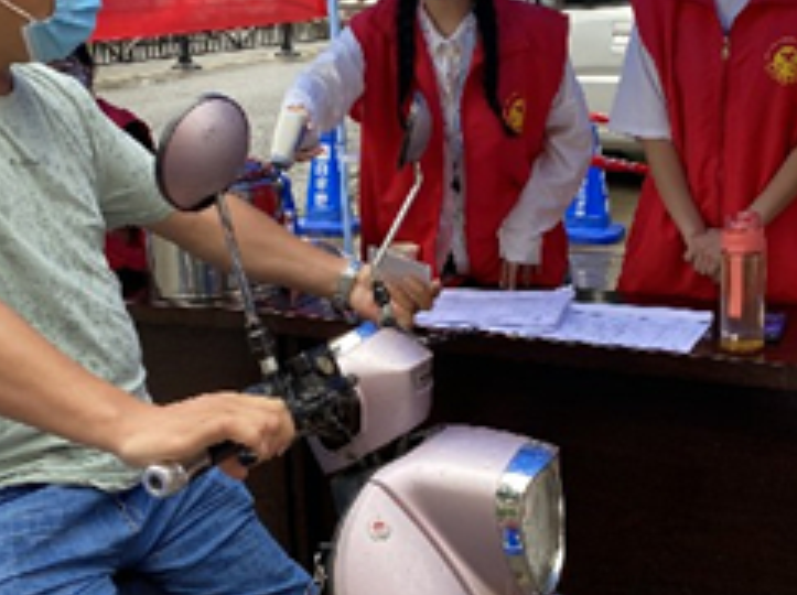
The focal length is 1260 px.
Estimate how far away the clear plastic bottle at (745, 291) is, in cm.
250.4
